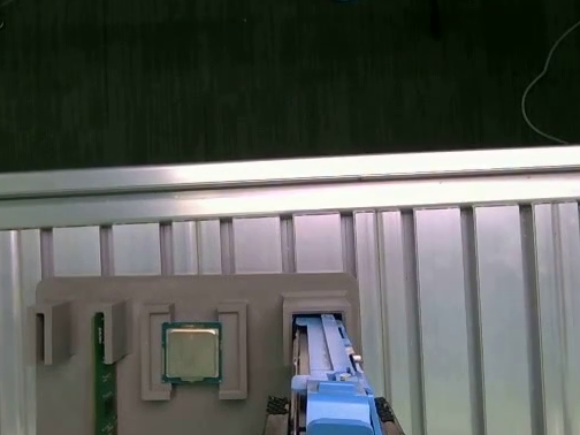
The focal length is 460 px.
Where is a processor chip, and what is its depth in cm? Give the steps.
Location: (192, 351)
Opposite edges: (191, 322), (191, 382)
Span in pixels = 382 - 322 = 60 px
Physical span ~ 3.6 cm
Distance from the camera = focal length * physical span / span in pixels = 460 * 3.6 / 60 = 27.6 cm
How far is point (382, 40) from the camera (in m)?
1.130
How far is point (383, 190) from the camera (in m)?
0.302
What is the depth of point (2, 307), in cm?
29.5
